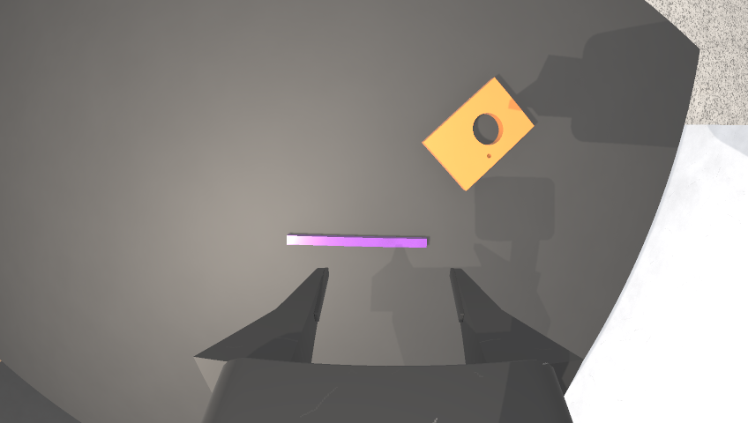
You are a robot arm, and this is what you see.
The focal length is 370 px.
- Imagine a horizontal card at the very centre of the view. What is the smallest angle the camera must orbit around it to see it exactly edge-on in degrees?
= 80
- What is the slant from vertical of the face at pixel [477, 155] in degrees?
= 90
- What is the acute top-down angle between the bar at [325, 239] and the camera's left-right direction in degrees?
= 2
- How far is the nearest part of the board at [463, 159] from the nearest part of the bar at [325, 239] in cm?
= 6.2
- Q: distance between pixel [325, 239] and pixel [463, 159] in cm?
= 15.7
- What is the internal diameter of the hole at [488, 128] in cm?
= 3.2
